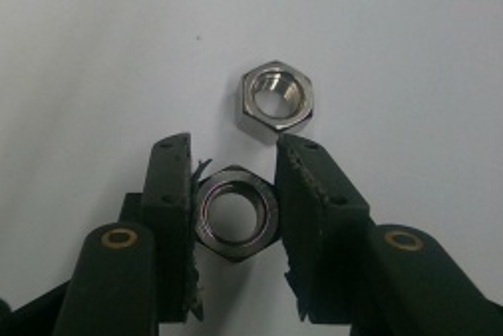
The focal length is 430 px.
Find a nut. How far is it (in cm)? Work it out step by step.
Location: (277, 78)
Edge pixels: (275, 62), (275, 140)
Apparent size = 140 - 62 = 78 px
True size ≈ 2.3 cm
Distance = focal length · true size / apparent size = 430 · 2.3 / 78 = 12.7 cm
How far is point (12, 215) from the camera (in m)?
0.121
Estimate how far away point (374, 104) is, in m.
0.140
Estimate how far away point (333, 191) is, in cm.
7.5
